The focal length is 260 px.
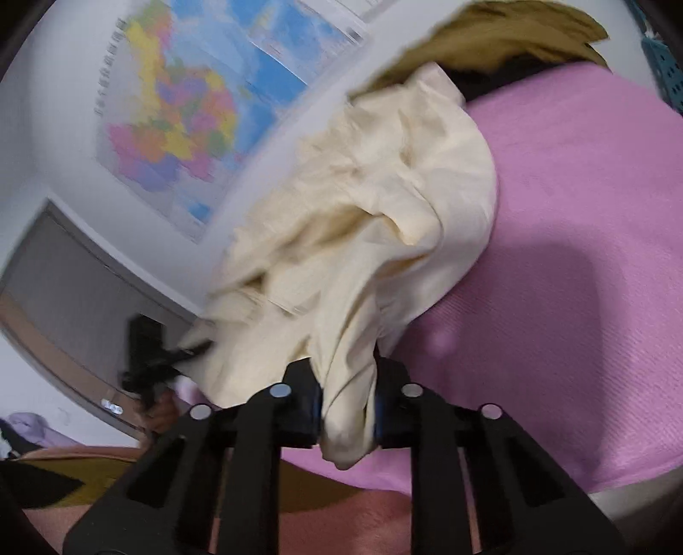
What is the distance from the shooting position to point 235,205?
0.765 meters

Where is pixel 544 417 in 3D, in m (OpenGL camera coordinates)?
(0.081, -0.055, -0.074)

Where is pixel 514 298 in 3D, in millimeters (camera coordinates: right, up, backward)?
(86, -8, -115)

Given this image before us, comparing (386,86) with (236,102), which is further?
(236,102)

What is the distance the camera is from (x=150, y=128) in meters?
0.533

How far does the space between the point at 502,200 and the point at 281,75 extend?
52.1cm

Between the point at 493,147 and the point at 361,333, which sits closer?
the point at 361,333

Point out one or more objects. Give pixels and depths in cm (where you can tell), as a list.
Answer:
- pink bedspread (576, 214)
- colourful map (179, 128): 54.1 cm
- cream garment (363, 222)
- white wall (51, 77)

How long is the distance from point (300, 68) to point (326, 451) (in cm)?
59.2

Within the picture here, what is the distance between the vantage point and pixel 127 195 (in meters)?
0.798

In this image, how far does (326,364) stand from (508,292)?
0.099 meters

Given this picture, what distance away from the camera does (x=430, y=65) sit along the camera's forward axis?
0.751ft

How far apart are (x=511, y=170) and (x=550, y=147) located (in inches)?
1.56

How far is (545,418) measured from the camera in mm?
73

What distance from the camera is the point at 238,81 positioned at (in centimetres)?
43.1

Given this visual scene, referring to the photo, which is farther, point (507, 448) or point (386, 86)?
point (386, 86)

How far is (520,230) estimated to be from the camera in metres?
0.128

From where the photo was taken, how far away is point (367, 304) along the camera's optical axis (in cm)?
10.1
